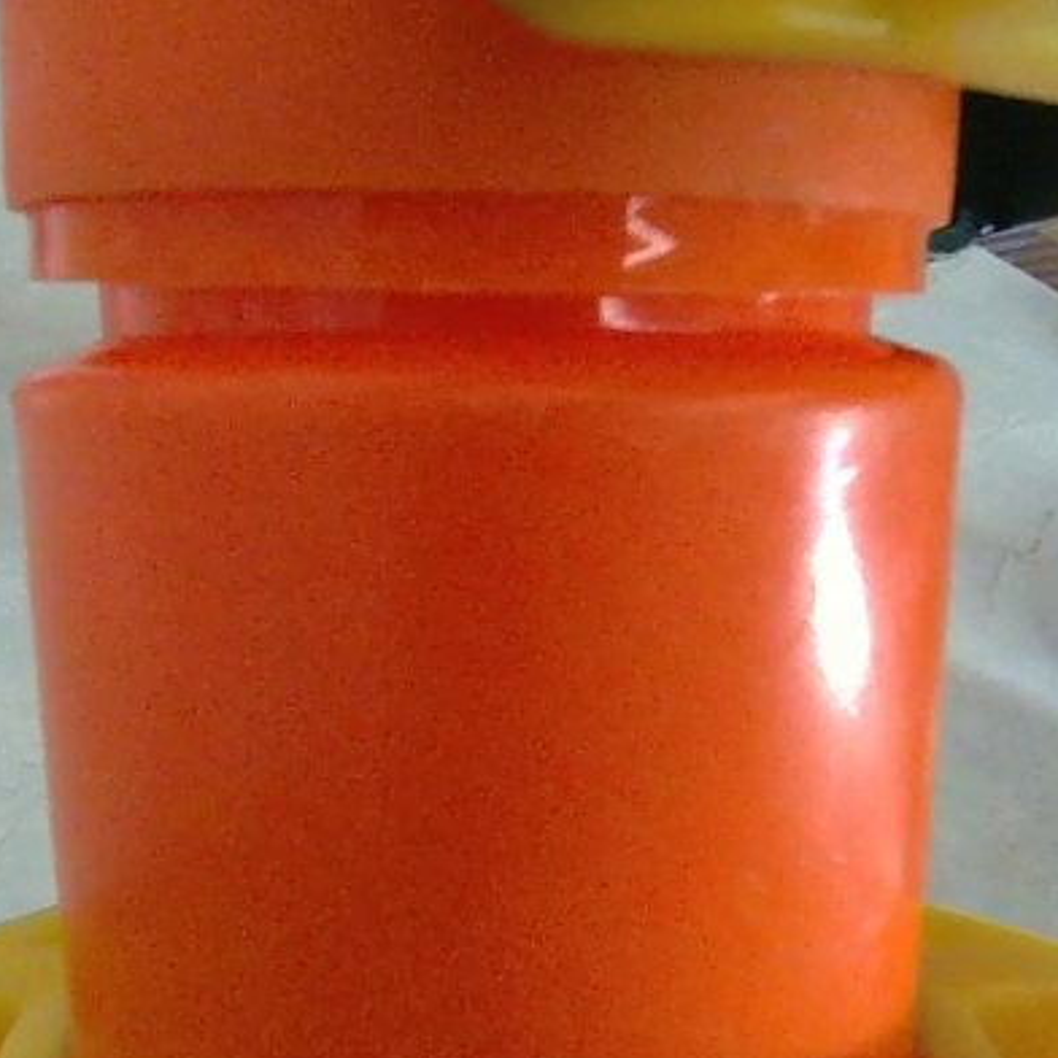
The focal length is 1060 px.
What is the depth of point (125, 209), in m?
0.054
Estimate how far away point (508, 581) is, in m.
0.049
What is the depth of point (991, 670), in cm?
39.6
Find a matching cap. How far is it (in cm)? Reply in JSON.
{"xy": [449, 79], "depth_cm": 4.7}
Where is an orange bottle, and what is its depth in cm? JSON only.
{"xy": [476, 754], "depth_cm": 5.0}
